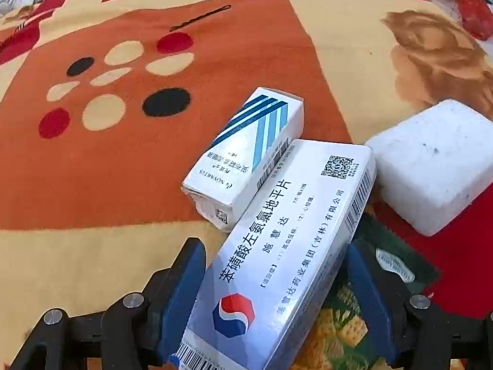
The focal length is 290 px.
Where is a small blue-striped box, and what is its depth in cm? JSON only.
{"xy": [246, 159], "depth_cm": 13.0}
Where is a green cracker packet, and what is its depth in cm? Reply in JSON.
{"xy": [335, 348], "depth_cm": 10.5}
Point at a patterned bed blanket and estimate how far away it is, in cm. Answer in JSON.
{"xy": [44, 159], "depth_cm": 16.3}
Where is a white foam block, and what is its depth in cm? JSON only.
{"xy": [435, 165], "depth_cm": 12.8}
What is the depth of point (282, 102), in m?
0.149
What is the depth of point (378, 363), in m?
0.108
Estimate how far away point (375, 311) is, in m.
0.079
